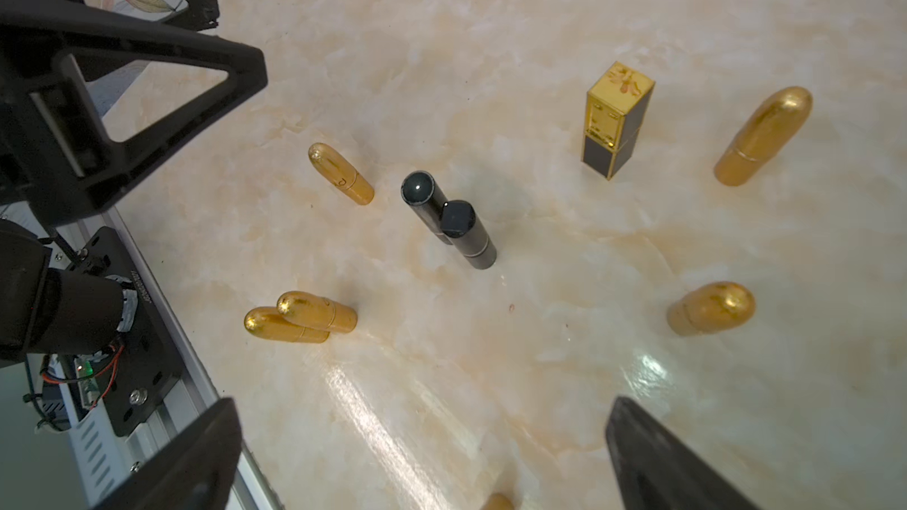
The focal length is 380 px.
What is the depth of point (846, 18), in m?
0.235
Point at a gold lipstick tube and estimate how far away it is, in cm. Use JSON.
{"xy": [780, 115], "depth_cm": 17.1}
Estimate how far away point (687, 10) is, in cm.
27.1
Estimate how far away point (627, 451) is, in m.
0.091
